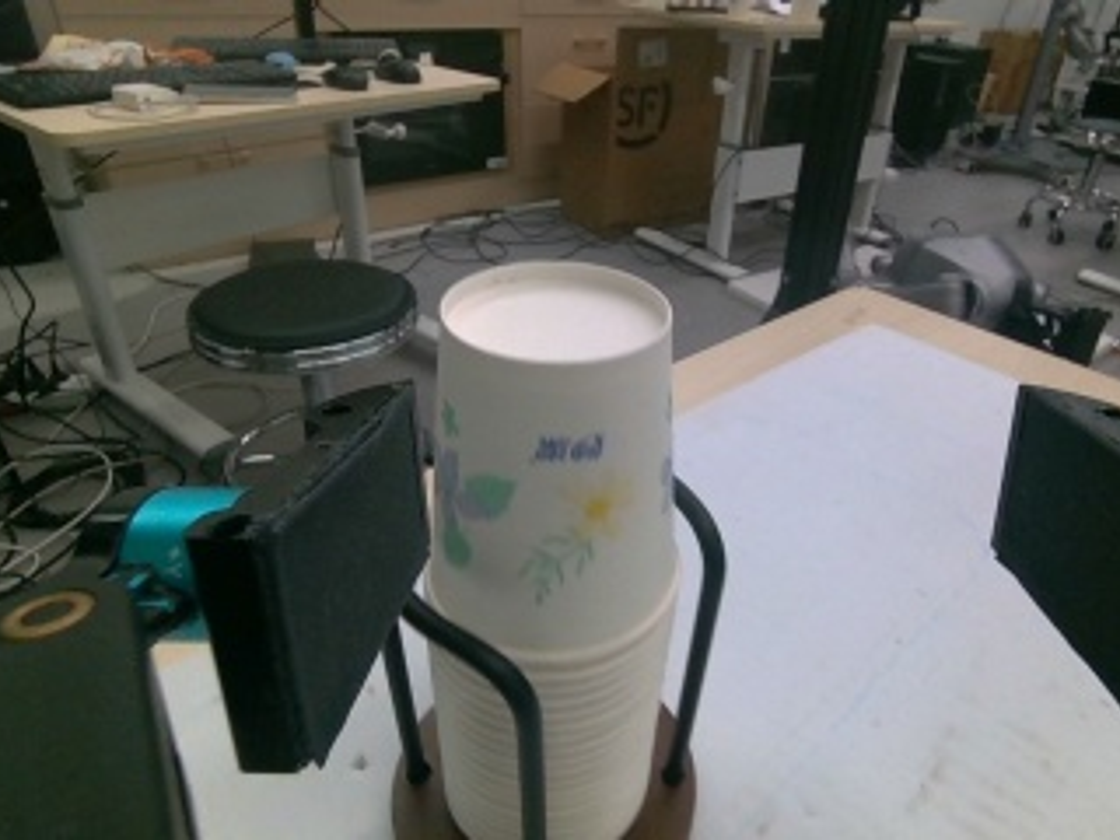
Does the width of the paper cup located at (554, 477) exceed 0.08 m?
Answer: nope
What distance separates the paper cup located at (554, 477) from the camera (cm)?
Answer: roughly 16.4 cm
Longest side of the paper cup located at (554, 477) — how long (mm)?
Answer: roughly 96 mm
